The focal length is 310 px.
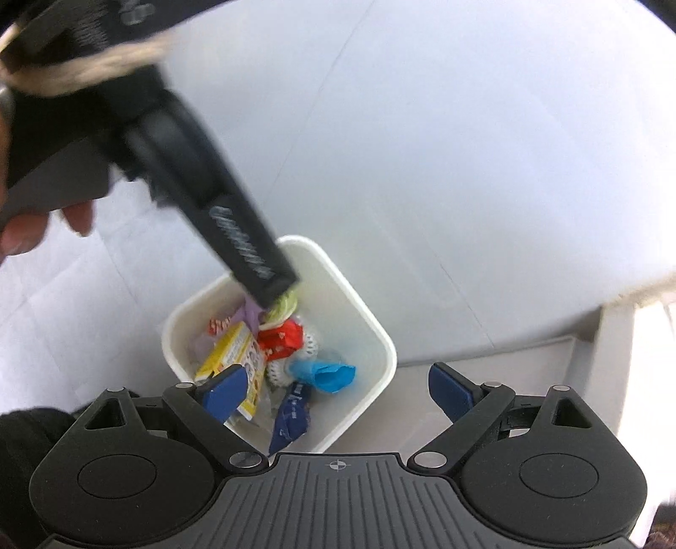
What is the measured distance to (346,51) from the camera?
0.23m

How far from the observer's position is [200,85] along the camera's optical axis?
0.40m

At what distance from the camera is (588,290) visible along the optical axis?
206 mm

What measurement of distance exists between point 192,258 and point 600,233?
2.641ft

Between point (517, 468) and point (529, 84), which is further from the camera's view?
point (529, 84)

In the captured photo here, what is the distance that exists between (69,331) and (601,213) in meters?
0.93

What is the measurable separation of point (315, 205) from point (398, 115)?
177 millimetres

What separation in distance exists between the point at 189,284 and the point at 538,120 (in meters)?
0.76

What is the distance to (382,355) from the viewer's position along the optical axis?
1.214ft

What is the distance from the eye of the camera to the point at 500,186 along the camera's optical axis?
0.714 ft

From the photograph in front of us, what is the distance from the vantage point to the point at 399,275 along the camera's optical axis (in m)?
0.36

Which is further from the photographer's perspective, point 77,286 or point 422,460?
point 77,286

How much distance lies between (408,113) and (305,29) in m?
0.14

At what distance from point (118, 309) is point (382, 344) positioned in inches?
25.06

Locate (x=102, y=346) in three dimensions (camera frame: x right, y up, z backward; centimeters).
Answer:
(-55.5, -12.1, -58.4)

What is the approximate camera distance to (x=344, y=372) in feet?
1.33

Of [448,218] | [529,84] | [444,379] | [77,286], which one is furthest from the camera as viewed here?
[77,286]

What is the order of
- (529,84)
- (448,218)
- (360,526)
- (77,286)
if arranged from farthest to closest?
(77,286), (448,218), (529,84), (360,526)

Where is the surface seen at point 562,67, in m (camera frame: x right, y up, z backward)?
(0.143, 0.147, -0.126)

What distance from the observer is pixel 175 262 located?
72.0cm

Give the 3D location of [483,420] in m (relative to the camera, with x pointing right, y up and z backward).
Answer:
(0.036, -0.032, -0.070)

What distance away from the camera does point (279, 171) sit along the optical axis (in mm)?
401
